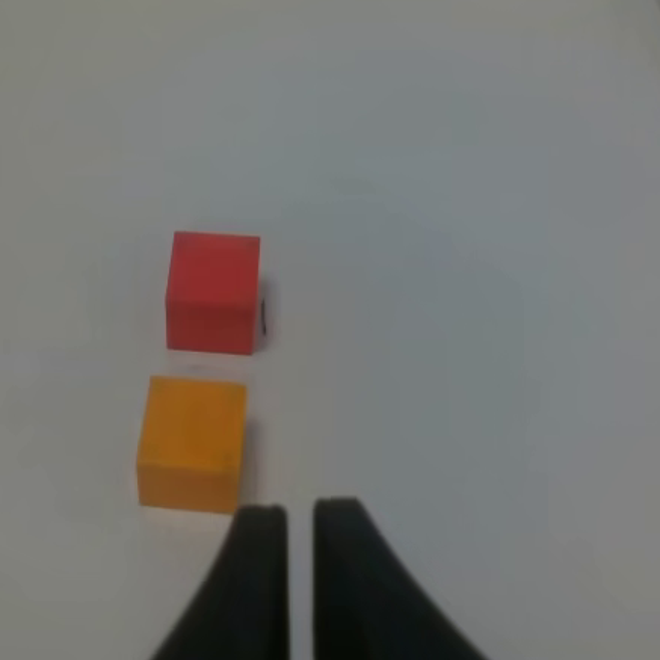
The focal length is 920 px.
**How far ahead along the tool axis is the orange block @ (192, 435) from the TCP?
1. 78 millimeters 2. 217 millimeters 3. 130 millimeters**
2

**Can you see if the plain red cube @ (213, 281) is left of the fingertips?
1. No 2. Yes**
2

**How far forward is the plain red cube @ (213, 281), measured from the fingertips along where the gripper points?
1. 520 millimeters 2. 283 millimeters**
2

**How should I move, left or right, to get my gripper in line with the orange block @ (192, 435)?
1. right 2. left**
2

